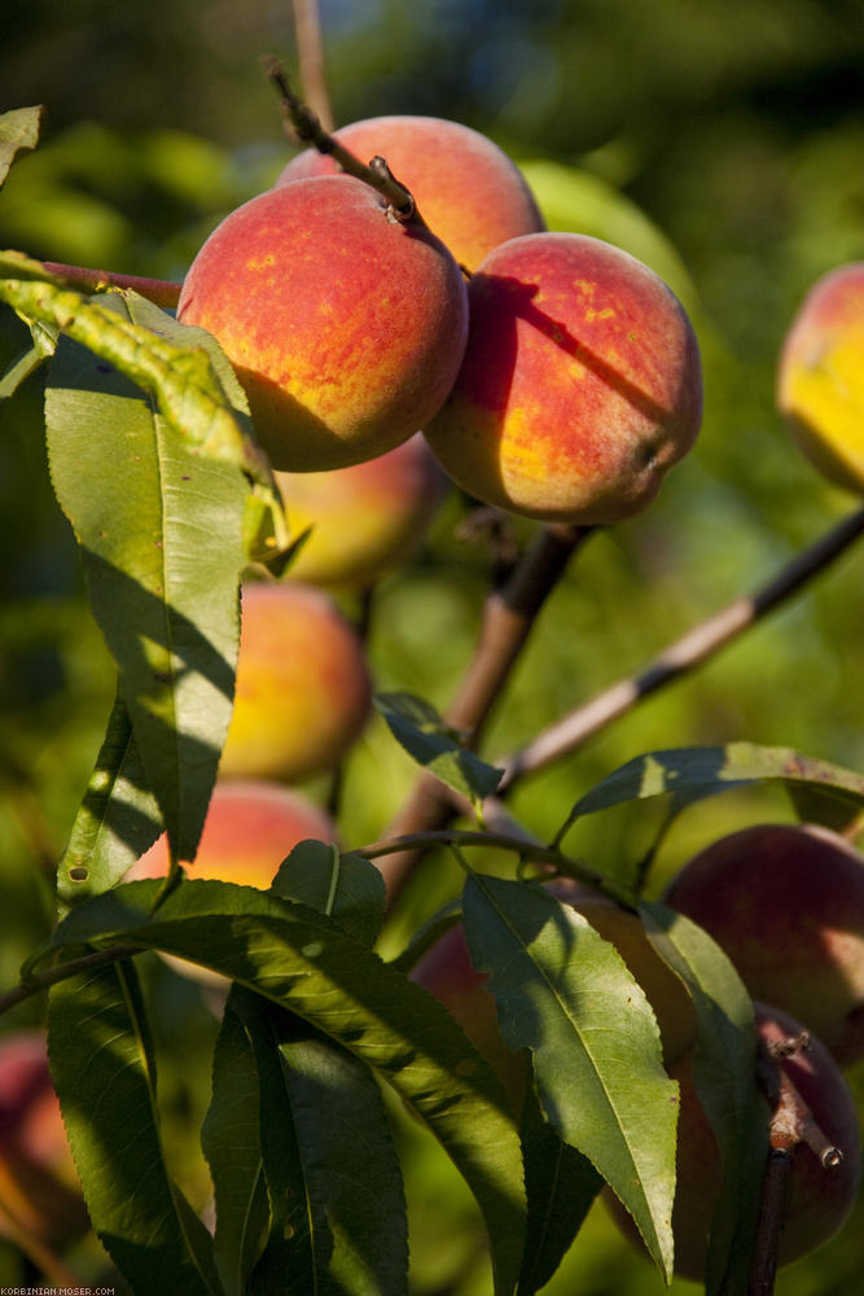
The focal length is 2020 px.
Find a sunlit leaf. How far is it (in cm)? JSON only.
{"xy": [583, 1042], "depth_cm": 45.3}
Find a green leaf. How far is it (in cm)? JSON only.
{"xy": [154, 567], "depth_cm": 40.0}
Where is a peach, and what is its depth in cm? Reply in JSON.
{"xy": [330, 319], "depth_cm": 45.6}
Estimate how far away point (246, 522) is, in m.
0.395
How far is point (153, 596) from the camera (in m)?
0.397
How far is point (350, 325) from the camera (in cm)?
45.8
